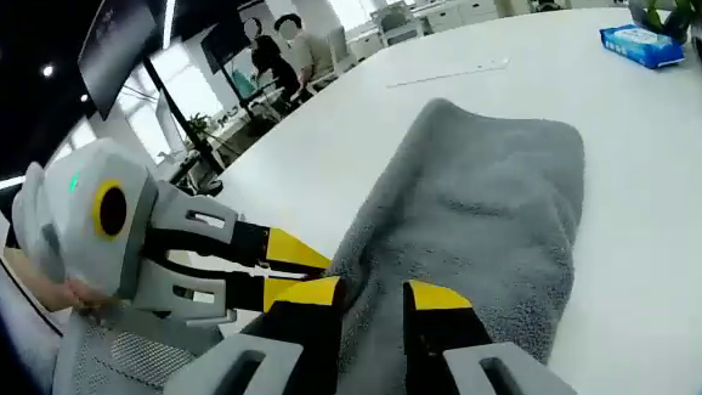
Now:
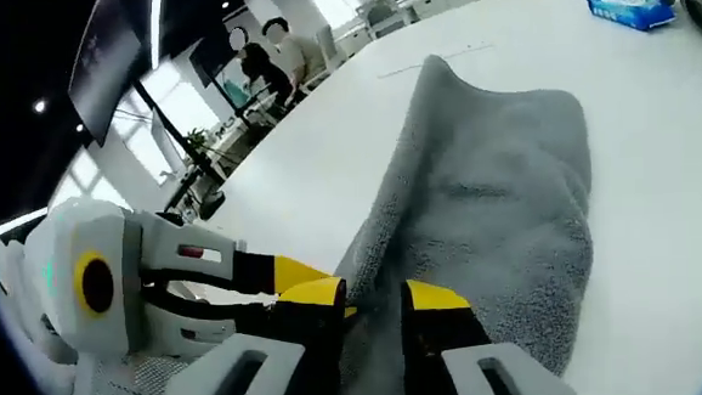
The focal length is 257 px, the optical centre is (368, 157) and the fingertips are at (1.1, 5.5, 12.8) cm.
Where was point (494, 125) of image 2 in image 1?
[491, 150]
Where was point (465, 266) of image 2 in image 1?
[456, 277]
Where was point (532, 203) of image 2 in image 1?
[522, 227]
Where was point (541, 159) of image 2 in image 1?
[535, 186]
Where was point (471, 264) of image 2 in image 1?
[461, 276]
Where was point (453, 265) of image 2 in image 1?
[444, 274]
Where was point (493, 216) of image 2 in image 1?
[485, 233]
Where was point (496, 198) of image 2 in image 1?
[489, 217]
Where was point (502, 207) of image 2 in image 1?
[494, 225]
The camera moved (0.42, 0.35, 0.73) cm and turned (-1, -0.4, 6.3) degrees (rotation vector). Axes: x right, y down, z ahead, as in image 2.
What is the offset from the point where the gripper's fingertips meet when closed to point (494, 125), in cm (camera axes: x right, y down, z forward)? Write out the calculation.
In image 1: (491, 150)
Lens distortion: small
Corrected for the turn = (491, 150) rotated by (1, 0.4, -6.3) degrees = (492, 132)
Shift in y = 132 - 125 = 7 px, too small to triangulate
Estimated depth: about 20.4 cm
Right of the camera: about 11.1 cm
Down from the camera: about -2.8 cm
Offset = (right, down, depth) - fingertips = (11.1, -2.8, 20.4) - (1.1, 5.5, 12.8) = (10.0, -8.3, 7.6) cm
Between the fingers? no
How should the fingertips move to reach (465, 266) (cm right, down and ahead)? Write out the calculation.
In image 1: (456, 277)
Lens distortion: too large to triangulate
Estimated depth: about 13.4 cm
Right of the camera: about 5.7 cm
Down from the camera: about 6.4 cm
Offset = (right, down, depth) - fingertips = (5.7, 6.4, 13.4) - (1.1, 5.5, 12.8) = (4.6, 0.9, 0.6) cm
Between the fingers? maybe
